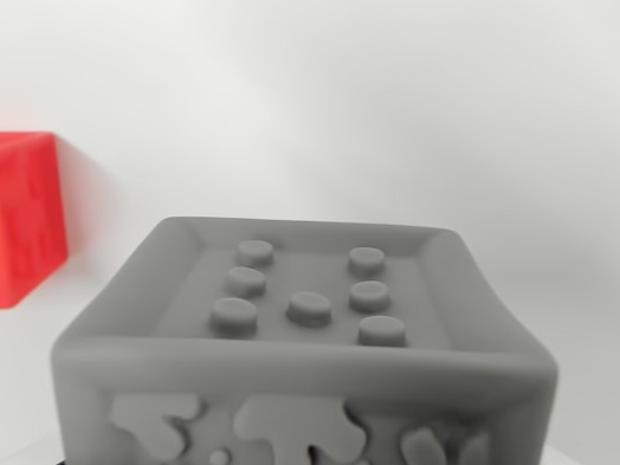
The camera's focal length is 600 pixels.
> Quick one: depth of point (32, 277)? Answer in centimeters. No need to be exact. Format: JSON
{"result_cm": 22}
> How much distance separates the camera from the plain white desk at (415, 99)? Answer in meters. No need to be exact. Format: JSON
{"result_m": 0.24}
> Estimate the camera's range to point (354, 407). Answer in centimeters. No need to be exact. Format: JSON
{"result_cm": 7}
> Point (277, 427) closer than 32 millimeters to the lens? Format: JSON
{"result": false}
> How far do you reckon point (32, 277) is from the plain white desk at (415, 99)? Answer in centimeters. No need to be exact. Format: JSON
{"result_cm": 16}
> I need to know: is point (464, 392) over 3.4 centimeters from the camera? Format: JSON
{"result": true}
